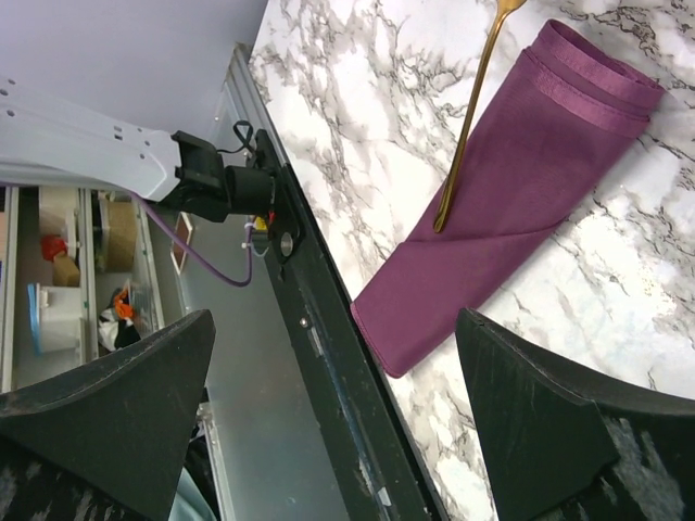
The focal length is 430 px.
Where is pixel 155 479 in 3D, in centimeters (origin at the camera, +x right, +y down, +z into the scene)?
(-4.9, 5.4, 10.5)

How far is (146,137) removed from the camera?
1.449 ft

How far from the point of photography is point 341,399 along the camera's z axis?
452 mm

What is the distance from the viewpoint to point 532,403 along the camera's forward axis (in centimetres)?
8.8

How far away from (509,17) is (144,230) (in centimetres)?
256.9

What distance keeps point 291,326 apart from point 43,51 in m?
0.533

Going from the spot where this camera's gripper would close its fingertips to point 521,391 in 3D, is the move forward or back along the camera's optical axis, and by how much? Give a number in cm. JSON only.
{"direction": "back", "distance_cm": 5.6}

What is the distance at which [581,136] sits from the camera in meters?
0.217

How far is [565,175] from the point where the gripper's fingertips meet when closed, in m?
0.164

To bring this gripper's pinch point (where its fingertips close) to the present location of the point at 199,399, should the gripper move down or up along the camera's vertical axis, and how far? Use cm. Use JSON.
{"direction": "down", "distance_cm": 2.4}

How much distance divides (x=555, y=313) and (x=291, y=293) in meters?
0.345

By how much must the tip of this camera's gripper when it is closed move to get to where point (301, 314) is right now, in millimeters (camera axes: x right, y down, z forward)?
(-54, 43, 370)

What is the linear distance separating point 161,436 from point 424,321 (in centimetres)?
23.9

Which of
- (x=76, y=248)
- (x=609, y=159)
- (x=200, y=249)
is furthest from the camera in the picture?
(x=76, y=248)

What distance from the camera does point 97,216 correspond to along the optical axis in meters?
2.454

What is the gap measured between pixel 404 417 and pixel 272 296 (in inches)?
10.95

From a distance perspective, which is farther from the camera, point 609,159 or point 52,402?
point 609,159

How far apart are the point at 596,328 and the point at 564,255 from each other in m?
0.046

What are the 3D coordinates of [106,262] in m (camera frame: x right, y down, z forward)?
(-1.469, -0.004, 2.552)

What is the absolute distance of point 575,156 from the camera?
8.87 inches

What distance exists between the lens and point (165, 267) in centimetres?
241.2

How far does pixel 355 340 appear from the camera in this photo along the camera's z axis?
0.435m

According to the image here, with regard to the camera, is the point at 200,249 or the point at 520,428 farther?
the point at 200,249

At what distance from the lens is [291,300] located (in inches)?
21.28

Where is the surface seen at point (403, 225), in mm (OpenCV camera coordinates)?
(46, -33, 372)

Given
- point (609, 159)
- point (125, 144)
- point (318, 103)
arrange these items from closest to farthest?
point (609, 159), point (125, 144), point (318, 103)

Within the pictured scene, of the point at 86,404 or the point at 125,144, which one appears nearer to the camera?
the point at 86,404
